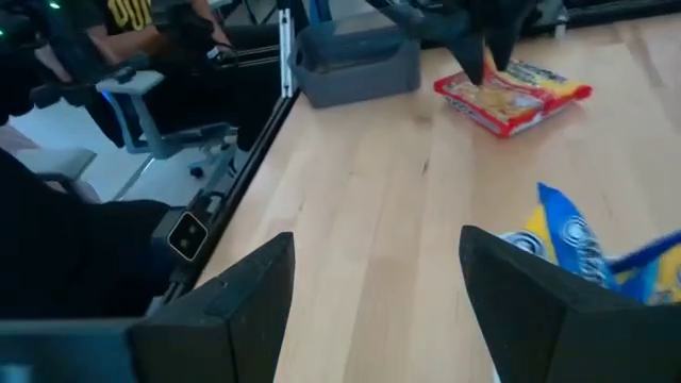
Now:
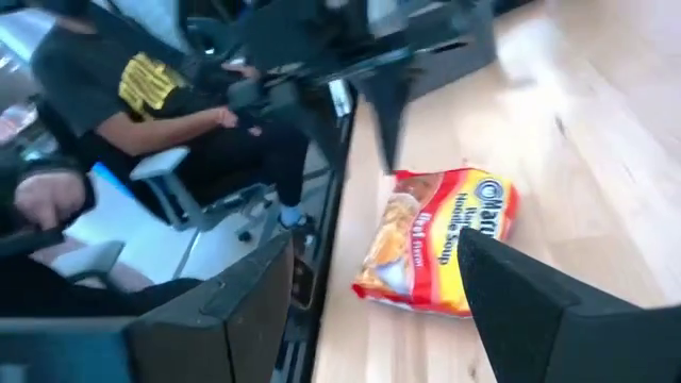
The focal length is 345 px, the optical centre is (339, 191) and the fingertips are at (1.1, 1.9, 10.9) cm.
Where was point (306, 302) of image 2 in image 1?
[192, 255]
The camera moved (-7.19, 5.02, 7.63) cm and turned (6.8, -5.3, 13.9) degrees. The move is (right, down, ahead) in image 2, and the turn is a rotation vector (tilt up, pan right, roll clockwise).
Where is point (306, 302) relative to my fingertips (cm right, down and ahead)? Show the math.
Same point in image 1: (192, 255)
Lens distortion: small
Corrected for the turn = (192, 255) rotated by (-6.8, 5.3, -13.9) degrees = (248, 326)
Shift in x = 248 − 306 = -58 px
Pixels from centre = 248 − 339 = -91 px
Depth = (focal length × move right − pixels from centre × move ahead) ÷ shift = (345 × (-7.19) − (-91) × 7.63) ÷ (-58) = (-2480.55 − (-694.33)) ÷ (-58) = -1786.22 ÷ (-58) = 30.8 cm
Right of the camera = (x − centre x) × depth ÷ focal length = (306 − 339) × 30.8 ÷ 345 = -2.9 cm
Down from the camera = (y − centre y) × depth ÷ focal length = (302 − 191) × 30.8 ÷ 345 = 9.9 cm
From the fingertips = (right, down, depth) − fingertips = (-2.9, 9.9, 30.8) − (1.1, 1.9, 10.9) = (-4.0, 8.0, 19.9) cm
Would closing now pinch that exact spot? no
